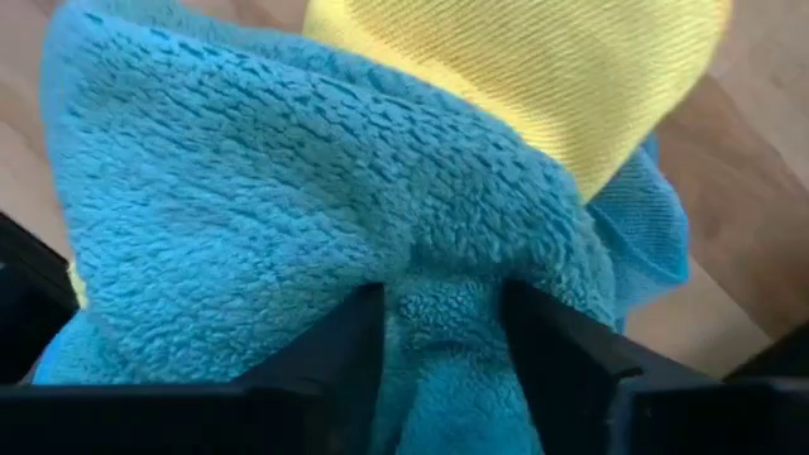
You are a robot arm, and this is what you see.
Q1. Relative to the teal cloth near [279, 216], is the camera's pointing error a leftward one?
A1. no

Q2. Suppose the teal cloth near [279, 216] moved straight down the image without any sideways drift. Would it end up in the right half of the frame?
A2. no

